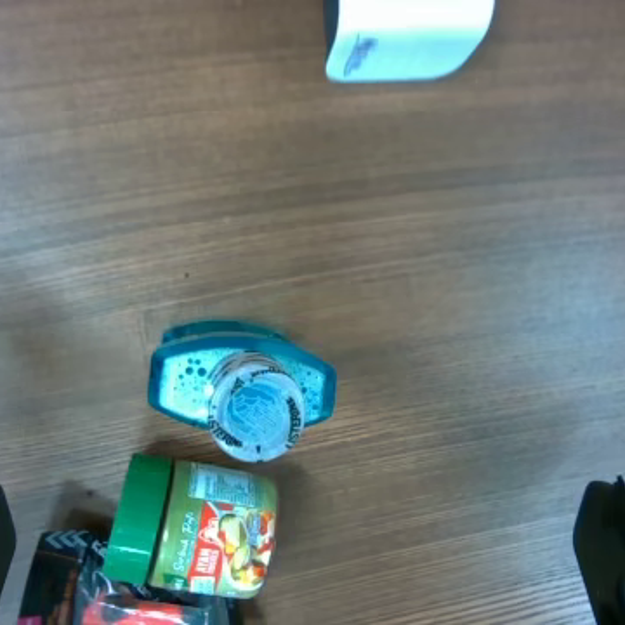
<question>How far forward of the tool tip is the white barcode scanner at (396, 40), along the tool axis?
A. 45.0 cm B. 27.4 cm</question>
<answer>B</answer>
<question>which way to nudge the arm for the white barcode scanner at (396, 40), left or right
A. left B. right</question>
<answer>B</answer>
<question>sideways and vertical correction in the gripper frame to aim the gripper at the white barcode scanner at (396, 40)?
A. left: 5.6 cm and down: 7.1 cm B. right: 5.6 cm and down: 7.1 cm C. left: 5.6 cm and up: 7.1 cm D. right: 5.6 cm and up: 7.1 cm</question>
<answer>D</answer>
